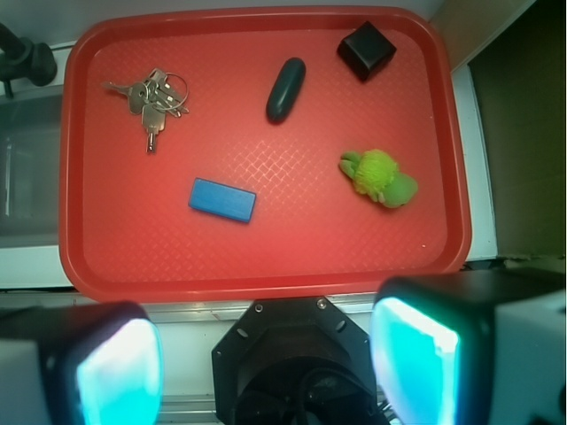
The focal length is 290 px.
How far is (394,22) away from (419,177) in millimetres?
173

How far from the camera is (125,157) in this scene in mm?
293

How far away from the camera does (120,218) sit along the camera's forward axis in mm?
288

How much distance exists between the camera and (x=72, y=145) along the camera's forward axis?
28.2cm

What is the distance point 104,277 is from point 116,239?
40mm

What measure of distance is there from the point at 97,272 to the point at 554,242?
42.9 cm

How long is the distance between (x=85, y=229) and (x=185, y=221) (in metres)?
0.102

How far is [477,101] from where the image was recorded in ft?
1.031

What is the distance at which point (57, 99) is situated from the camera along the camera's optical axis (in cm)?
30.0

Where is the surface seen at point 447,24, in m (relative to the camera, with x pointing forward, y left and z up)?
(0.285, -0.188, 0.203)

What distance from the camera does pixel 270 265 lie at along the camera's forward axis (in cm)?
28.9

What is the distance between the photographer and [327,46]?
0.309m

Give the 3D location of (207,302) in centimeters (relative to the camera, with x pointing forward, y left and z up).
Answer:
(28.7, 6.1, -8.4)

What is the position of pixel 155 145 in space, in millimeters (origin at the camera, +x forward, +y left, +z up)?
(294, 116, 72)

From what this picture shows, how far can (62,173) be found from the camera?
27.6 cm

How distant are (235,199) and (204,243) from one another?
5.3cm

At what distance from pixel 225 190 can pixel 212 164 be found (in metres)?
0.035

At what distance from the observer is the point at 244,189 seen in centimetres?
29.4
